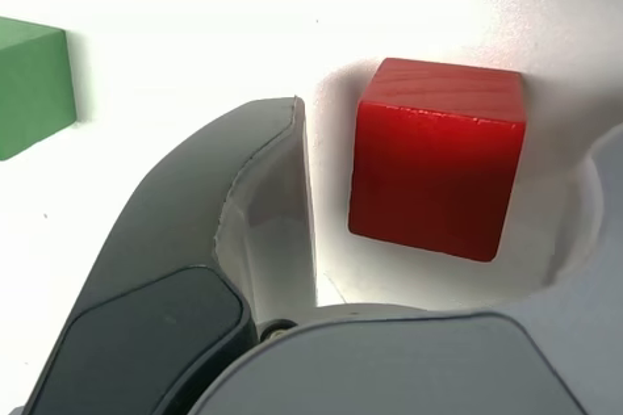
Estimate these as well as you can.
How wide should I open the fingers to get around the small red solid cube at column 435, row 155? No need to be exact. around 4 centimeters
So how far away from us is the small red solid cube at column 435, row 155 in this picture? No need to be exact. around 13 centimeters
